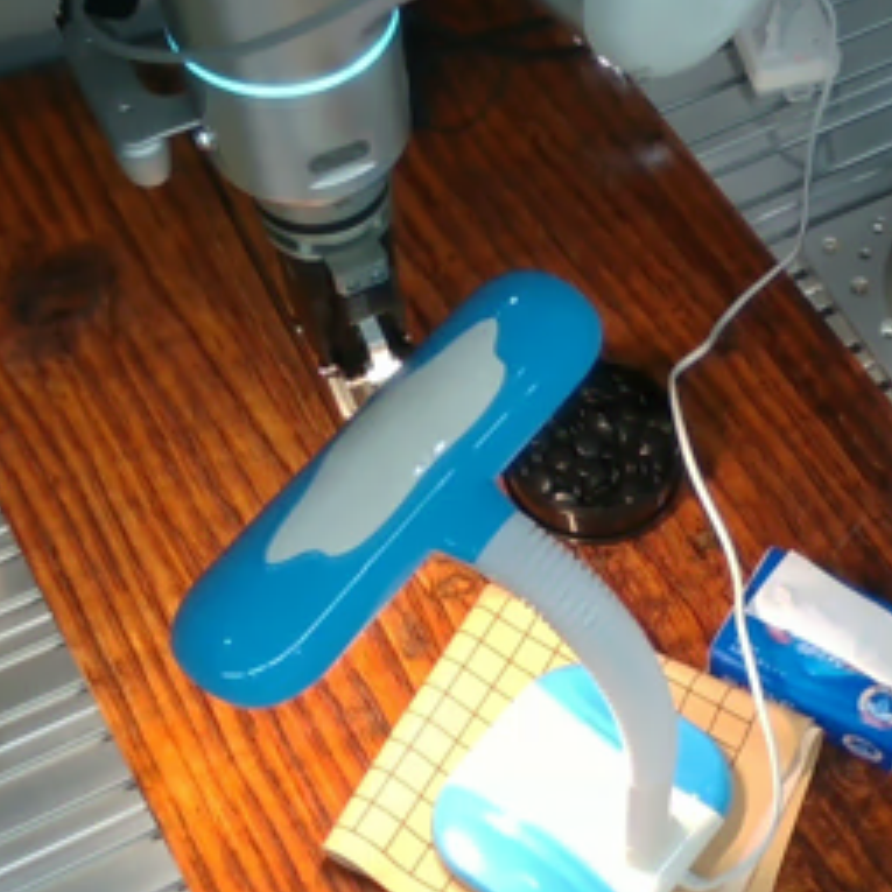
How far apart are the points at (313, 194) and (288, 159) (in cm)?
2.4
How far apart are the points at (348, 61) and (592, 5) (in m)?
0.12
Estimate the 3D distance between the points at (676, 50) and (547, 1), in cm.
5.5
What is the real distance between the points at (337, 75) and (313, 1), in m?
0.04
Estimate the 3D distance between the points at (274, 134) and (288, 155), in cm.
1.3
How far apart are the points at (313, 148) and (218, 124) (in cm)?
4.2
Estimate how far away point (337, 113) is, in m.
0.70
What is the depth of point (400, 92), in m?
0.73
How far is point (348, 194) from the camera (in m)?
0.74
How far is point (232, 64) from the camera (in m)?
0.66
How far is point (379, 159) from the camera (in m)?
0.74
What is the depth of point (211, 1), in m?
0.64
